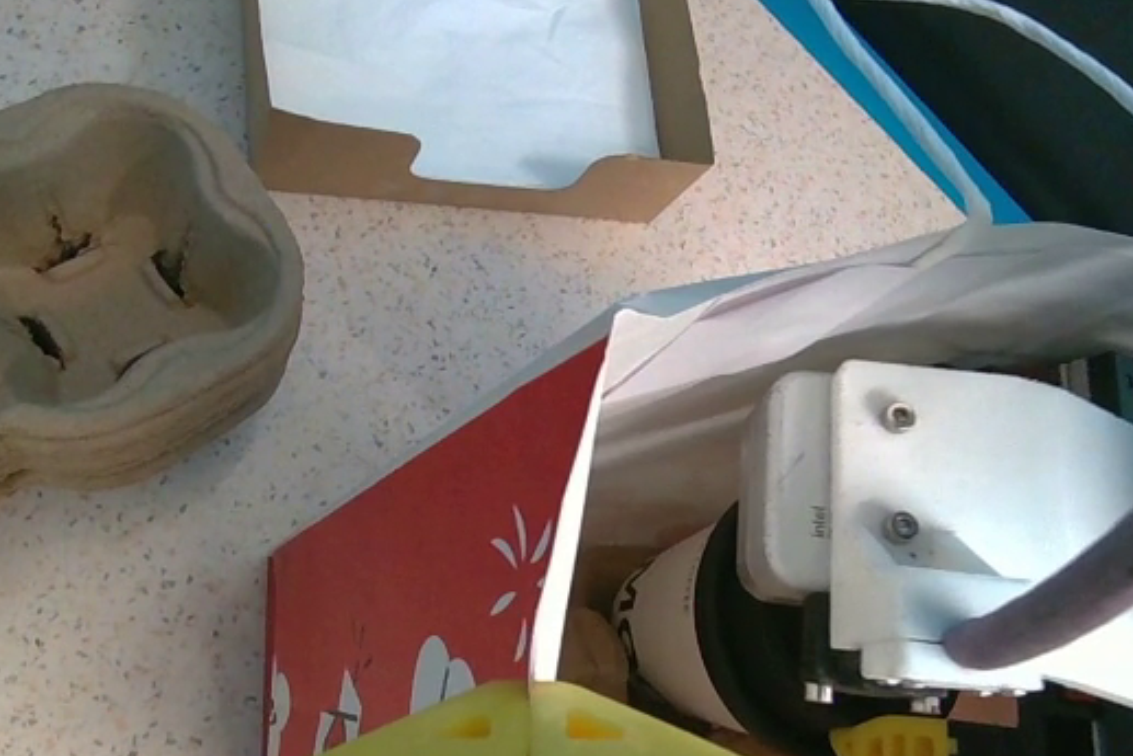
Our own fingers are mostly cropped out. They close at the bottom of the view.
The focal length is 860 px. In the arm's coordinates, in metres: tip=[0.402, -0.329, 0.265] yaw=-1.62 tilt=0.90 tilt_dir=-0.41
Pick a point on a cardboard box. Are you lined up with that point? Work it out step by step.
Cardboard box: at (301, 154)
Spot straight below the gripper: (253, 726)
Gap right in the picture ≈ -0.011 m (as if seen from straight overhead; perspective puts the point's pixel right of the landing spot)
Gap up in the picture ≈ 0.218 m
Picture right, in the arm's axes = (cos(yaw), sin(yaw)) = (cos(-1.62), sin(-1.62)) = (-0.049, -0.999)
Picture up, in the arm's axes = (-sin(yaw), cos(yaw)) = (0.999, -0.049)
Move = gap right · picture right + gap up · picture up = -0.011 · (-0.049, -0.999) + 0.218 · (0.999, -0.049) = (0.218, 0.000) m
New position = tip + move = (0.402, -0.329) + (0.218, 0.000) = (0.620, -0.329) m
Length of the move = √(0.218² + 0.000²) = 0.218 m
Lined up (within 0.02 m)? 0.218 ≥ 0.02, so no
